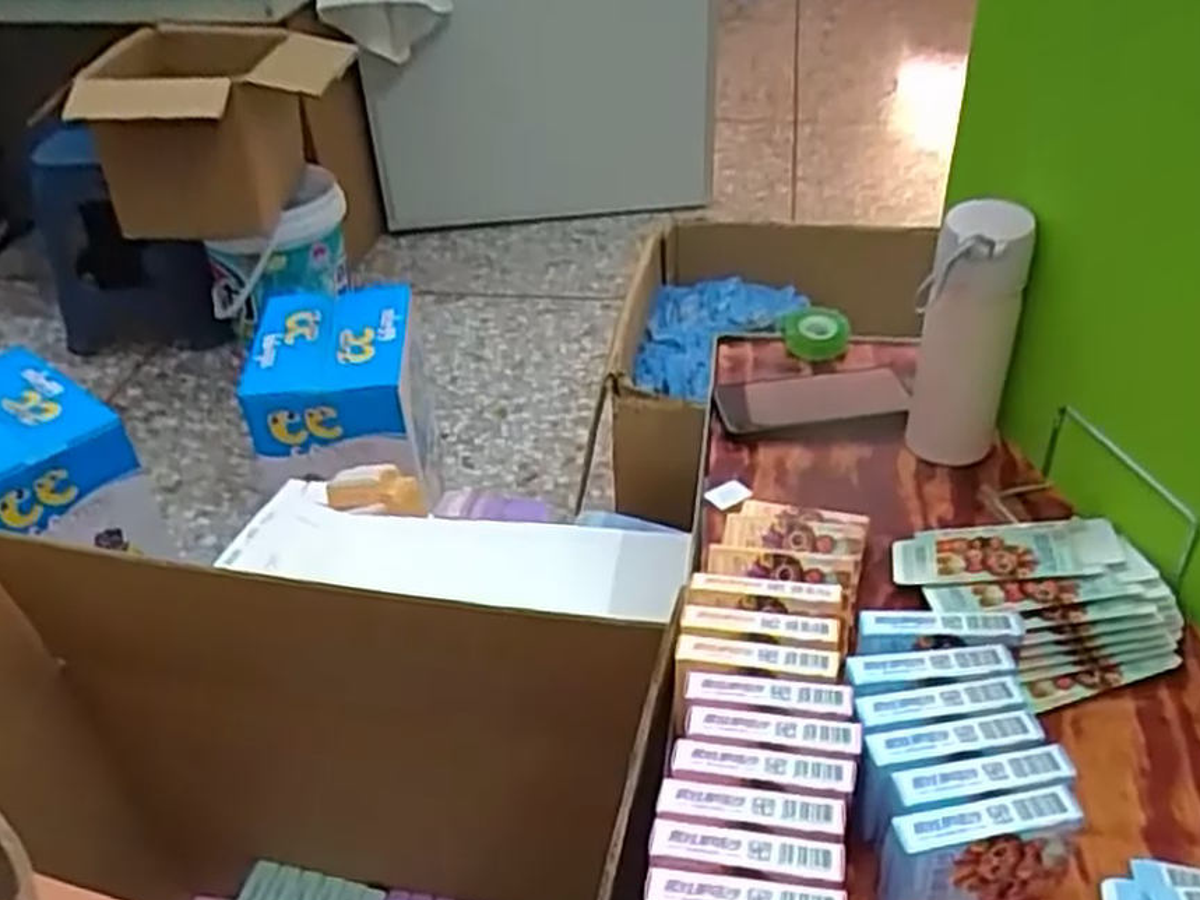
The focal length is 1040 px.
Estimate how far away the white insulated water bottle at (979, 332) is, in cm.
77.6
